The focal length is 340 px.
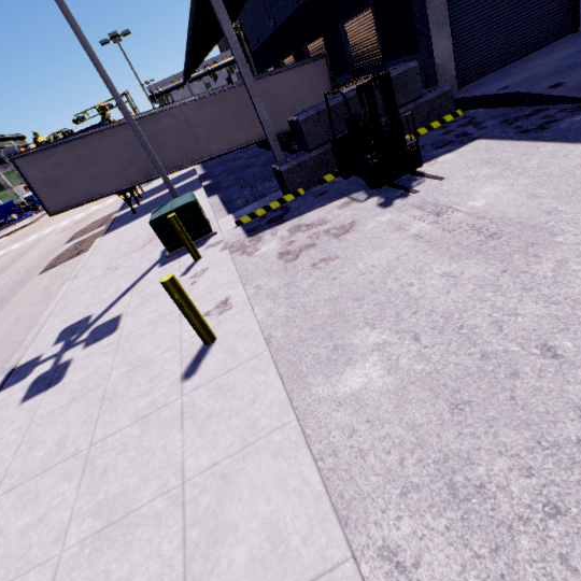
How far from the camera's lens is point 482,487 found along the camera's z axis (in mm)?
2459

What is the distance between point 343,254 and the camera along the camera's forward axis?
6.14 metres

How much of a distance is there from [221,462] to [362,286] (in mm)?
3003

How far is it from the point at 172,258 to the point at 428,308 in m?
7.16

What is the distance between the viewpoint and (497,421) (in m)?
2.79

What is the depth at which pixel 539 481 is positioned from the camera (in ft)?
7.71

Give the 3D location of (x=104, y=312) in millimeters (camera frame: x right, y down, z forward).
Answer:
(-4215, 504, 8036)

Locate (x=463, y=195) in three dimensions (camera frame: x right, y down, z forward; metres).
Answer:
(3.17, -1.74, 6.18)

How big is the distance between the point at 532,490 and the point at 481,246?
130 inches

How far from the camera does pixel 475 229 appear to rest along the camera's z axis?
5.15 meters

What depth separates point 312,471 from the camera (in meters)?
2.94

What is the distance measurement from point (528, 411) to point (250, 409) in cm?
265

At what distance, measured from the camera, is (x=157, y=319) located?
6650 mm

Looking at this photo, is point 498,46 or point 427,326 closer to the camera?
point 427,326

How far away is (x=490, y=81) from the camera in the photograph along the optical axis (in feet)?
35.5

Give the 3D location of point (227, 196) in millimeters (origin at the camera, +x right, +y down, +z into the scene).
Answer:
(-2802, -4234, 15639)

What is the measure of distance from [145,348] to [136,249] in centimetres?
690

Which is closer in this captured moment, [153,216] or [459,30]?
[153,216]

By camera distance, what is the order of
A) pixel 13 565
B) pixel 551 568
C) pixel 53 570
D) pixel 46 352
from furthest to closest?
pixel 46 352
pixel 13 565
pixel 53 570
pixel 551 568

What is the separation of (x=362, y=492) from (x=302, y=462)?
1.83 ft

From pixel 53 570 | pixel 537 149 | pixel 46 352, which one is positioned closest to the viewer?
pixel 53 570

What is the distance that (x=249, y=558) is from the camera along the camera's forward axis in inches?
102

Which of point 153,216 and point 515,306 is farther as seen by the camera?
point 153,216
